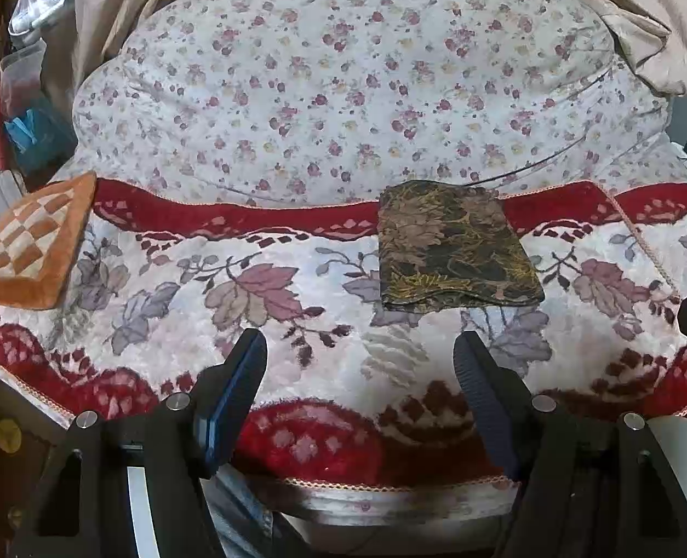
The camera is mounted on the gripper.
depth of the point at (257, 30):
560 mm.
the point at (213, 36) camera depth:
568 mm.
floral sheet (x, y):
(353, 82)
